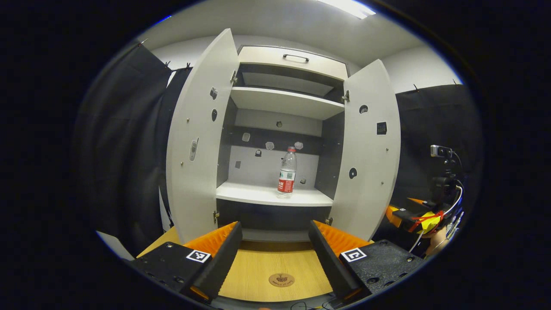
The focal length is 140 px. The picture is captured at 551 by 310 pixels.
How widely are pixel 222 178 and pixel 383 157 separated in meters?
0.61

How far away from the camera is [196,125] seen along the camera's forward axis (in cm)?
26.3

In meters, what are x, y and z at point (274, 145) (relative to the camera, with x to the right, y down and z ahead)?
(0.001, -0.074, 0.734)

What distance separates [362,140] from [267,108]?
1.677ft

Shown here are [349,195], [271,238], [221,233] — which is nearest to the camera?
[221,233]

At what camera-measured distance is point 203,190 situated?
0.33 metres

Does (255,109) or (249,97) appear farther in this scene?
(255,109)

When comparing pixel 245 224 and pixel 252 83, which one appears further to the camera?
pixel 252 83

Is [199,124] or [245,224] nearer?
[199,124]

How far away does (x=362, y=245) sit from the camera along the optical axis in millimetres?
74

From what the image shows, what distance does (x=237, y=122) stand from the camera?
2.365 ft

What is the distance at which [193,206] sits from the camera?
0.886 ft

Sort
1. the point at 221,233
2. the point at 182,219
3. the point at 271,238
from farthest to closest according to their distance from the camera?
the point at 271,238 → the point at 182,219 → the point at 221,233

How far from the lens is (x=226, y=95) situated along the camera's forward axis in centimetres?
41.3

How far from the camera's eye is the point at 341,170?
0.47m

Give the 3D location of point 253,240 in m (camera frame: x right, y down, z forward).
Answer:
(-0.087, 0.387, 0.462)

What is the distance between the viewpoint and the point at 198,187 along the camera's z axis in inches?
11.88

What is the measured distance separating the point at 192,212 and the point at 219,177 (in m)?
0.27

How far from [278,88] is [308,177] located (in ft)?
1.98

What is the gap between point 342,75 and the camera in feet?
1.52

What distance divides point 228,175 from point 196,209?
0.43 meters

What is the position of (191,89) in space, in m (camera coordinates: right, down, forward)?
(-0.162, -0.149, 0.201)

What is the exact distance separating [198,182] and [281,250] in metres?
0.56
